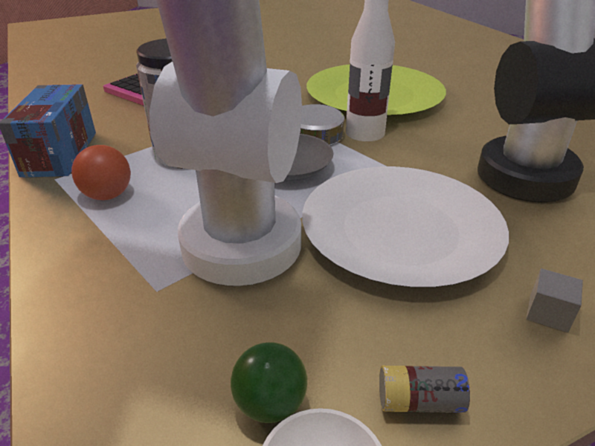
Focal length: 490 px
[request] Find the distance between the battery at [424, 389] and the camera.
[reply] roughly 35.6 centimeters
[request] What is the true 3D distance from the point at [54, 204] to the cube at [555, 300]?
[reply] roughly 55.6 centimeters
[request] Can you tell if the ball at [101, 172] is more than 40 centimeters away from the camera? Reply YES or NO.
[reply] YES
